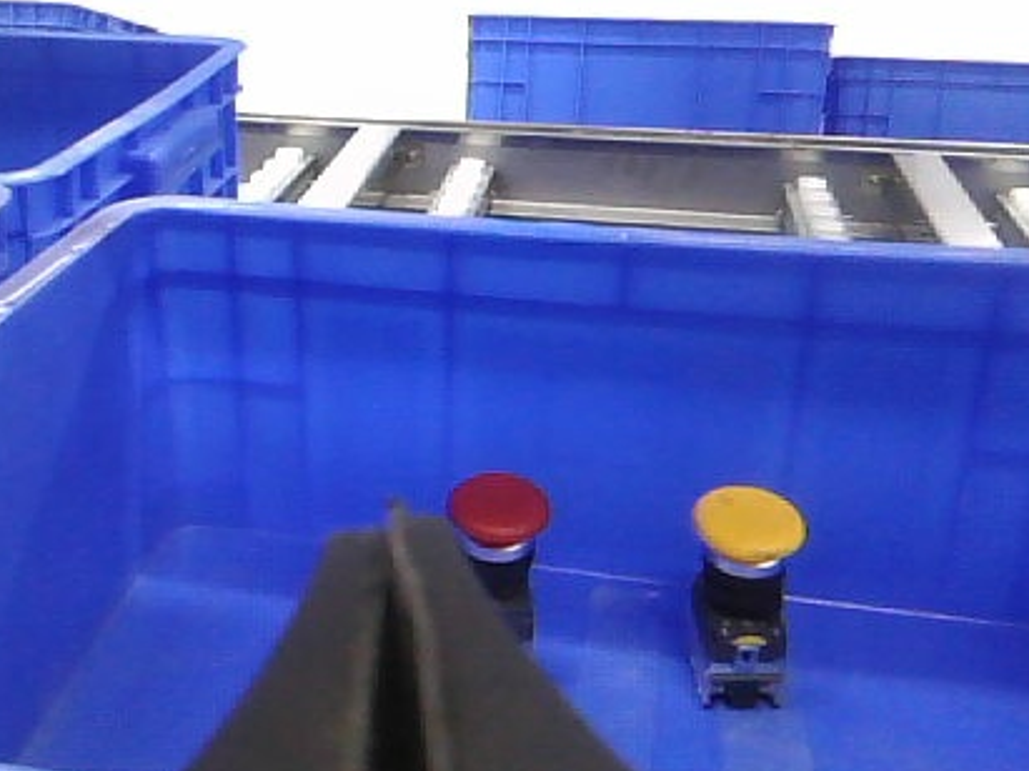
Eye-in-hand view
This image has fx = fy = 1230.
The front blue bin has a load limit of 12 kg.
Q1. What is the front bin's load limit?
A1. 12 kg

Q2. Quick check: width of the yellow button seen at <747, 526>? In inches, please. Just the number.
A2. 1.6

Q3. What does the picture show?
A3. A dark gripper reaches into a blue plastic bin holding two mushroom-shaped push buttons, with a metal conveyor and more blue bins behind it.

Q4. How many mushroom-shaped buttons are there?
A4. There are two.

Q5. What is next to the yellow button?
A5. The red button is next to it, on its left.

